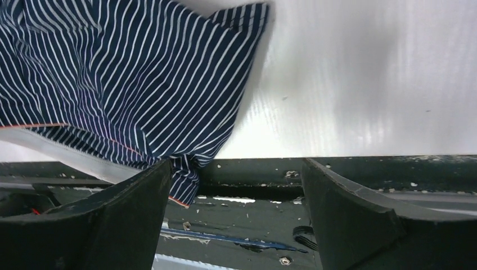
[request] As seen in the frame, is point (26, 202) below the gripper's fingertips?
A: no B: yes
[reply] B: yes
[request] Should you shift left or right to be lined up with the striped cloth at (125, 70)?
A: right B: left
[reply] B: left
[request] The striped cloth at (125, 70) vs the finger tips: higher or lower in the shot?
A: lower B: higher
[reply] B: higher
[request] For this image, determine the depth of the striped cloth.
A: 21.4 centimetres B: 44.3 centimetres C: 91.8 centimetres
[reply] A: 21.4 centimetres
